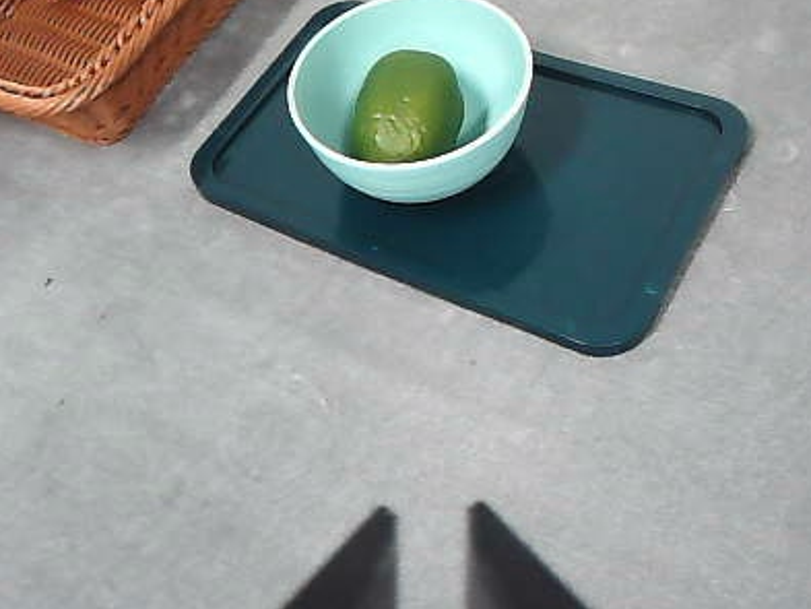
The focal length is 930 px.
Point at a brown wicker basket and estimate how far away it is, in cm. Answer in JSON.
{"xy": [19, 25], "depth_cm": 59.8}
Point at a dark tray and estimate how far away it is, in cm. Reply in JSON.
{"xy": [597, 221], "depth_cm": 45.4}
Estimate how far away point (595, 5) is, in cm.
54.3
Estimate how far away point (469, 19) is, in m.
0.468
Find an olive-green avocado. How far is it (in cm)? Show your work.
Location: (405, 106)
Edge pixels: (356, 99), (464, 119)
Size in the image = sqrt((464 - 356)^2 + (119 - 99)^2) = 110 px
Physical size ≈ 5.5 cm
Distance = focal length * physical size / size in the image = 930 * 5.5 / 110 = 46.5 cm
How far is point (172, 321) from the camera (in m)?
0.463
